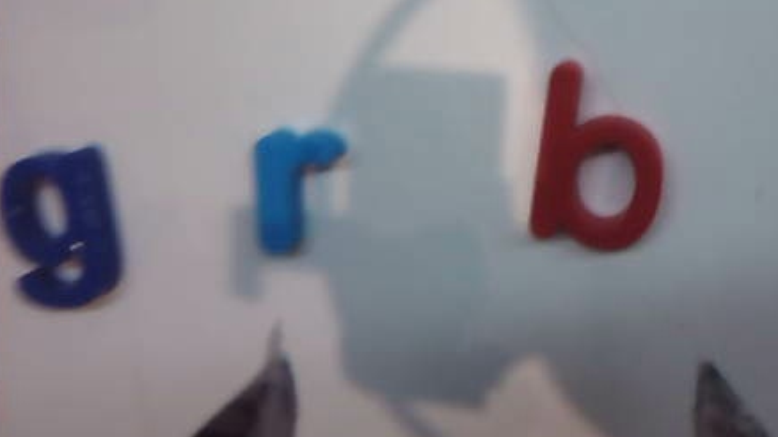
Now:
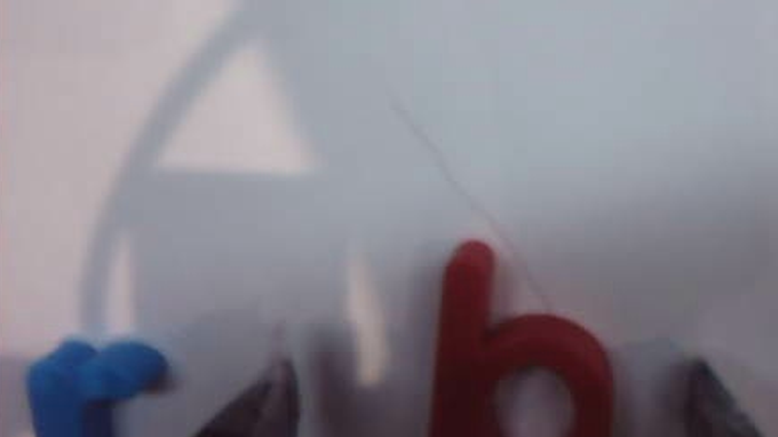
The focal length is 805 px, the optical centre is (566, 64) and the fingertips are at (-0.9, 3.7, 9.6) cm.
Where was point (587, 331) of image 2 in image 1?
[645, 127]
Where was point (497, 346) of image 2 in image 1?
[582, 132]
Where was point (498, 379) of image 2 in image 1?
[582, 158]
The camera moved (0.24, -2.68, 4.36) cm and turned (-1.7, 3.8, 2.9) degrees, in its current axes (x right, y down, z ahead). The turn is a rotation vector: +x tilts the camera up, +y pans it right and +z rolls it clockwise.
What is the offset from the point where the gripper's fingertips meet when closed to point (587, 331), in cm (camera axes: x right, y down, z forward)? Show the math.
In image 1: (645, 127)
Lens distortion: small
Corrected for the turn = (645, 127) rotated by (1.7, -3.8, -2.9) degrees = (594, 100)
Parallax in y = 100 - 331 = -231 px
Pixels from centre = 100 - 64 = 36 px
Depth = (focal length · move down - pixels from centre · move ahead) / parallax = (805 · (-2.68) - 36 · 4.36) / (-231) = (-2157.4 - 156.96) / (-231) = -2314.36 / (-231) = 10.0 cm
Right of the camera = (x - centre x) · depth / focal length = (587 - 566) · 10.0 / 805 = 0.3 cm
Down from the camera = (y - centre y) · depth / focal length = (331 - 64) · 10.0 / 805 = 3.3 cm
From the fingertips = (right, down, depth) - fingertips = (0.3, 3.3, 10.0) - (-0.9, 3.7, 9.6) = (1.2, -0.4, 0.4) cm
Between the fingers? maybe
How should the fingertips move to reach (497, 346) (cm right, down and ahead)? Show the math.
In image 1: (582, 132)
Lens distortion: small
Corrected for the turn = (582, 132) rotated by (1.7, -3.8, -2.9) degrees = (531, 108)
Parallax in y = 108 - 346 = -238 px
Pixels from centre = 108 - 64 = 44 px
Depth = (focal length · move down - pixels from centre · move ahead) / parallax = (805 · (-2.68) - 44 · 4.36) / (-238) = (-2157.4 - 191.84) / (-238) = -2349.24 / (-238) = 9.9 cm
Right of the camera = (x - centre x) · depth / focal length = (497 - 566) · 9.9 / 805 = -0.8 cm
Down from the camera = (y - centre y) · depth / focal length = (346 - 64) · 9.9 / 805 = 3.5 cm
From the fingertips = (right, down, depth) - fingertips = (-0.8, 3.5, 9.9) - (-0.9, 3.7, 9.6) = (0.1, -0.2, 0.3) cm
Between the fingers? yes
